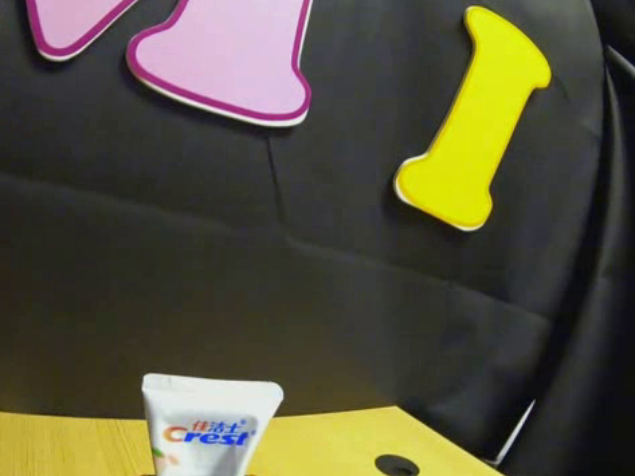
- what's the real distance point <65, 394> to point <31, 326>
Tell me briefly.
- I'd say 9.2 cm.
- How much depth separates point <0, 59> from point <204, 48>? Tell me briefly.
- Point <204, 48> is 8.1 cm farther back.
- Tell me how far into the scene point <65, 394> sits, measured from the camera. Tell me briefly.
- Looks like 31.2 cm.
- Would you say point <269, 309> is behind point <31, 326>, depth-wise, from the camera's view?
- Yes
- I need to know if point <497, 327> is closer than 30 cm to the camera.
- No
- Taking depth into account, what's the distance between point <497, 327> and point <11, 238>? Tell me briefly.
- Roughly 67.0 cm in a straight line.
